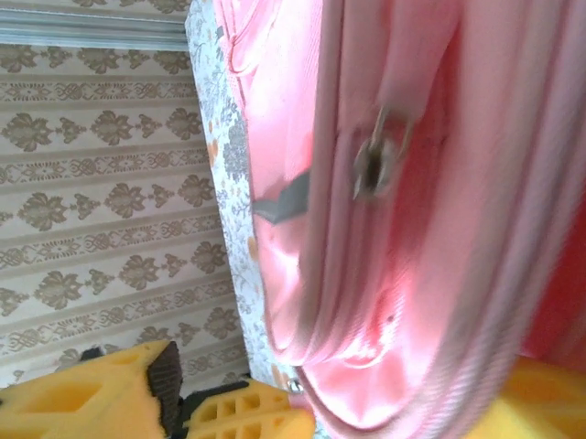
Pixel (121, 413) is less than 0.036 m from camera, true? no
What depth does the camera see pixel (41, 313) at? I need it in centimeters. 61 cm
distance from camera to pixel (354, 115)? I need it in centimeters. 8 cm
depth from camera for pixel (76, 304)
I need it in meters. 0.63 m
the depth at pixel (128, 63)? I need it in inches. 28 in
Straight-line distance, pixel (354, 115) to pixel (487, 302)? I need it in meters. 0.05 m
